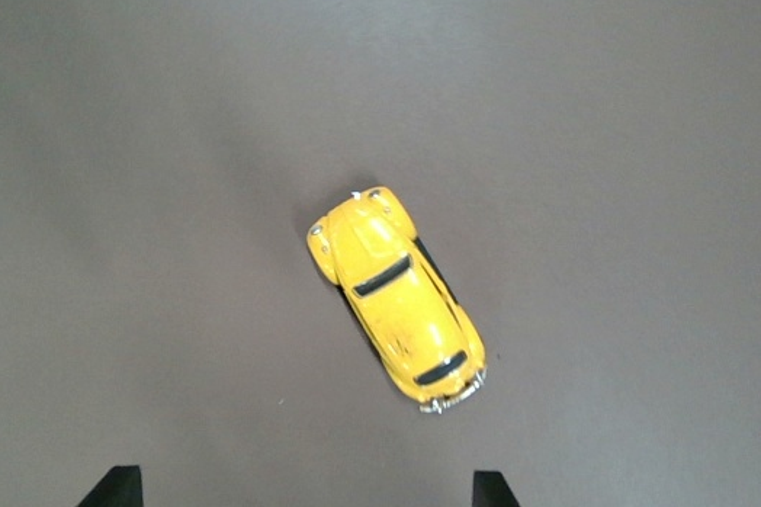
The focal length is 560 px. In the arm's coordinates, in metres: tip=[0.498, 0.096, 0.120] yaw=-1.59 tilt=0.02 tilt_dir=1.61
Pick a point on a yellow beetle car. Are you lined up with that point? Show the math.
Yellow beetle car: at (366, 246)
Spot straight below the gripper: (330, 366)
Error right in the image ~ 0.018 m
Error up in the image ~ 0.063 m
Image right, in the arm's axes = (cos(yaw), sin(yaw)) = (cos(-1.59), sin(-1.59)) = (-0.019, -1.000)
Image up, in the arm's axes = (-sin(yaw), cos(yaw)) = (1.000, -0.019)
Move = error right * image right + error up * image up = 0.018 * (-0.019, -1.000) + 0.063 * (1.000, -0.019) = (0.063, -0.019) m
Goal = tip + move = (0.498, 0.096) + (0.063, -0.019) = (0.561, 0.077) m
Length of the move = sqrt(0.063**2 + (-0.019)**2) = 0.066 m
Lined up (within 0.02 m)? 0.066 >= 0.02, so no
